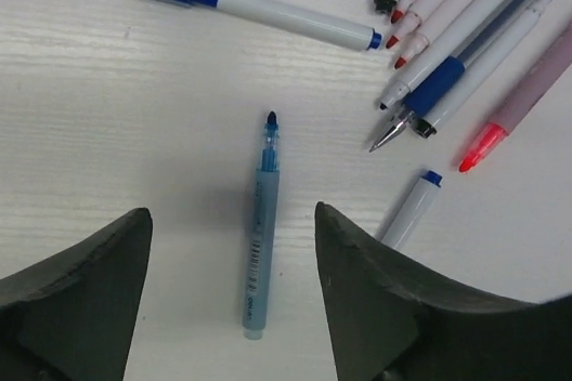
What is the Euclidean distance from the gripper fingertips to the blue cap located at (431, 176) in cm? Round it. Digits only. -> 11
what depth is the pen located at (268, 173) at
Report lengths in cm. Round it. Digits only. -> 19
does the gripper need to shift right to line up with the pen located at (268, 173)
Answer yes or no. -> yes
